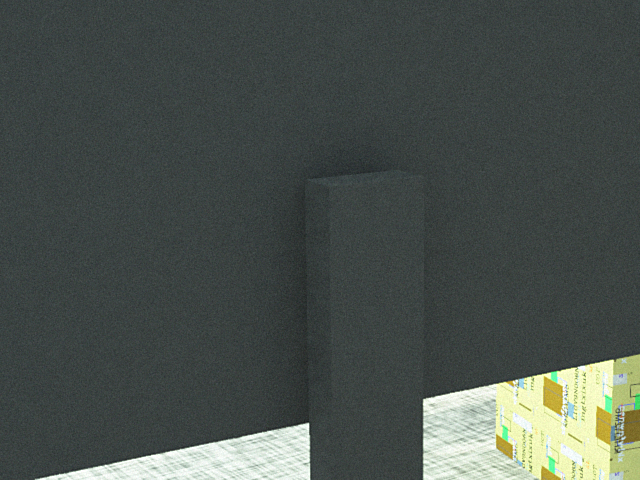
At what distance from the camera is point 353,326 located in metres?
0.63

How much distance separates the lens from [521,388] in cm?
97.0

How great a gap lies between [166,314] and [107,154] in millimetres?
84

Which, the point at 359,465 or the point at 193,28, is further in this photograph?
the point at 359,465

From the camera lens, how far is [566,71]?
699 mm

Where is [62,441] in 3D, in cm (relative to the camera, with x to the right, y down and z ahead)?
(-12.2, 9.5, 59.4)

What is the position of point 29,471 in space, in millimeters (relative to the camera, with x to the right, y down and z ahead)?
(-136, 109, 589)

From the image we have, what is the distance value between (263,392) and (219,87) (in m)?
0.16

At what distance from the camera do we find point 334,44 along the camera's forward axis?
62.6 cm

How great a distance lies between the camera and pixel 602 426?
866mm

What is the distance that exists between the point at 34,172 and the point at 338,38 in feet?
0.55

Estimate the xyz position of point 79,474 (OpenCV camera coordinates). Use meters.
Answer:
(-0.188, 0.183, 0.980)

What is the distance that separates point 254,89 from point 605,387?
37.9cm

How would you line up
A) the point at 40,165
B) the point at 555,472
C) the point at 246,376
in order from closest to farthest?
the point at 40,165
the point at 246,376
the point at 555,472

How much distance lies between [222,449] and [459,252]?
409 millimetres

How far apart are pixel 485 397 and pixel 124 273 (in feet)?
2.01

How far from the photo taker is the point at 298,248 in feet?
2.09

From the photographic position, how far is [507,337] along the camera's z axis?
0.71m

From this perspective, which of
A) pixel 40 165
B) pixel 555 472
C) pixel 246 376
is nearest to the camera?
pixel 40 165

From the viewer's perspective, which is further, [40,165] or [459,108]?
[459,108]

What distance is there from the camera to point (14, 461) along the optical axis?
0.58 meters

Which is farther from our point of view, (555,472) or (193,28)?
(555,472)

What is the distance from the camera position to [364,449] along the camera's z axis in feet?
2.12
